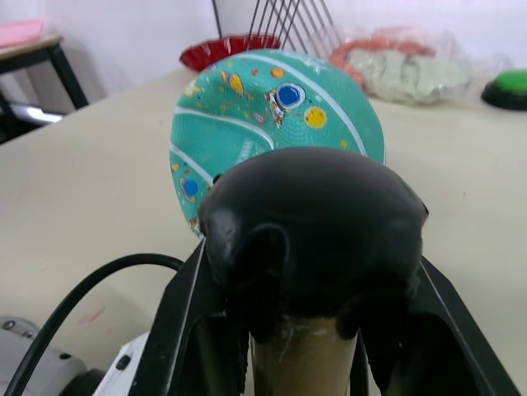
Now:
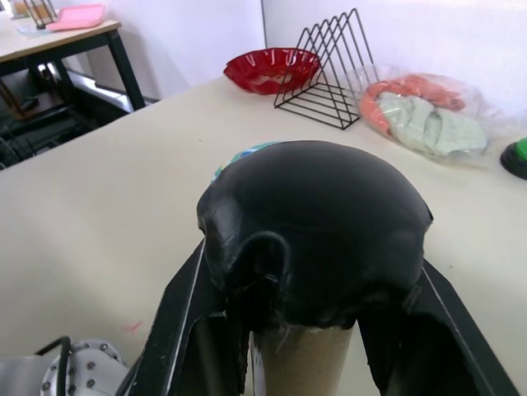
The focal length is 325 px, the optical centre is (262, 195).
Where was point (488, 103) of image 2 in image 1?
[461, 46]
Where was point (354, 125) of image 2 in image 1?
hidden
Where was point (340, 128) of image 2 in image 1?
hidden
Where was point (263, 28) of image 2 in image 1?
[216, 19]
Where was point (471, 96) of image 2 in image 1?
[443, 41]
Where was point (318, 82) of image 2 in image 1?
hidden
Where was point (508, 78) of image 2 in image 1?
[470, 28]
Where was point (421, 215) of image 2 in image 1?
on the gripper
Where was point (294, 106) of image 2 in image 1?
hidden
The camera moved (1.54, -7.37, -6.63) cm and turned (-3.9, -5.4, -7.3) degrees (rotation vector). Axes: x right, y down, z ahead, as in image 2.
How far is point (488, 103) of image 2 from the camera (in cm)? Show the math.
Match in image 1: (461, 46)
Lens distortion: too large to triangulate
Depth: about 54.0 cm
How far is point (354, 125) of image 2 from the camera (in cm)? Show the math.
Match in image 1: hidden, so can't triangulate
Depth: about 59.5 cm
